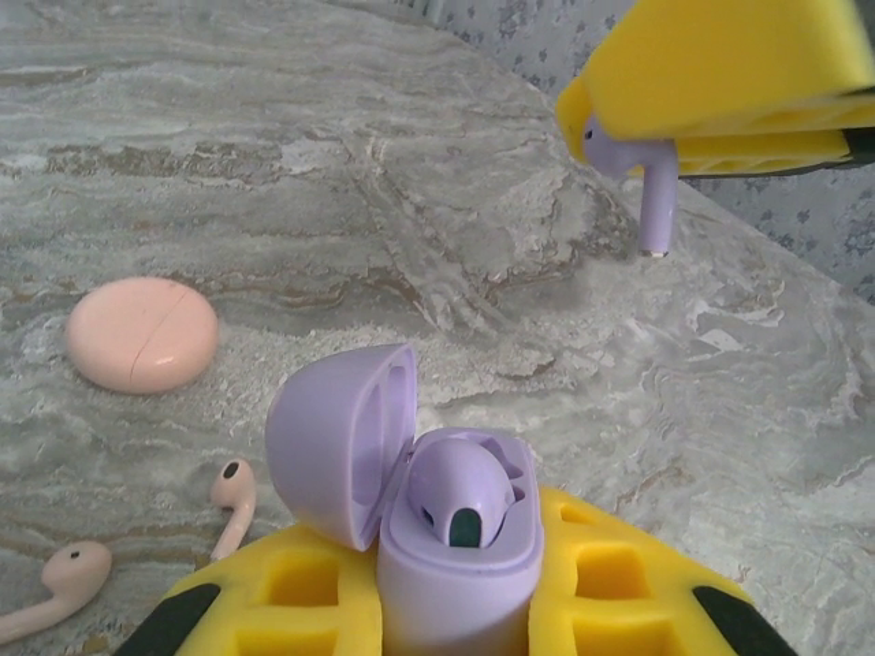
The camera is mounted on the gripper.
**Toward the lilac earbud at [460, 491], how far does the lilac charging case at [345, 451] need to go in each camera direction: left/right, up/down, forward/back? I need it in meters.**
0.013 to the right, 0.005 down, 0.003 forward

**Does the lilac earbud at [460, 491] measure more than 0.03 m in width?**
no

